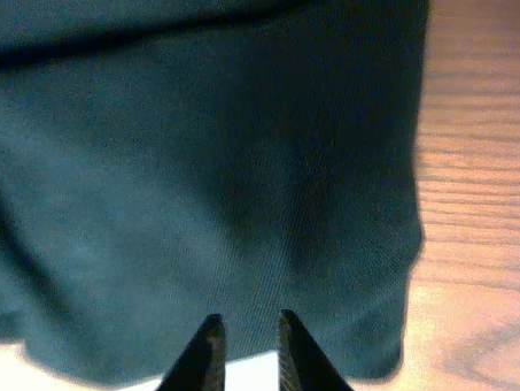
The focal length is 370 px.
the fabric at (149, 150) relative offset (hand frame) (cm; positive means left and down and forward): (4, -3, 6)
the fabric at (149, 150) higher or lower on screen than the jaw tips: higher
